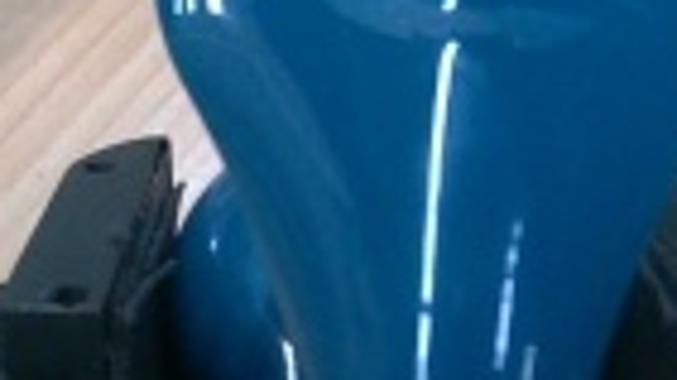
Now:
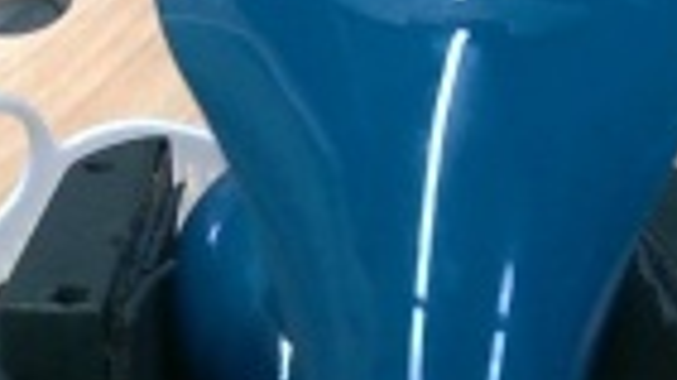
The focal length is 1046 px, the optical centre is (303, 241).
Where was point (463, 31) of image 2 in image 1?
moved
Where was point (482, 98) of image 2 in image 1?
moved
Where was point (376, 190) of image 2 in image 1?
moved
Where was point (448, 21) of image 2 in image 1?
moved
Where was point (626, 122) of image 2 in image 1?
on the gripper
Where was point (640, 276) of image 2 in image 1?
on the gripper
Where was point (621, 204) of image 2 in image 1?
on the gripper
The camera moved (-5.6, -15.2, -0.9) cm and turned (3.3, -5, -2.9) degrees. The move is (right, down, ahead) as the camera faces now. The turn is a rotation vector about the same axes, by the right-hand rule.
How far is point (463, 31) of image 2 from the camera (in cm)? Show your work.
Match in image 1: it moved, so can't triangulate
Estimated depth ~ 7.3 cm
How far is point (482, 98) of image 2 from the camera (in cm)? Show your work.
Match in image 1: it moved, so can't triangulate
Estimated depth ~ 7.2 cm
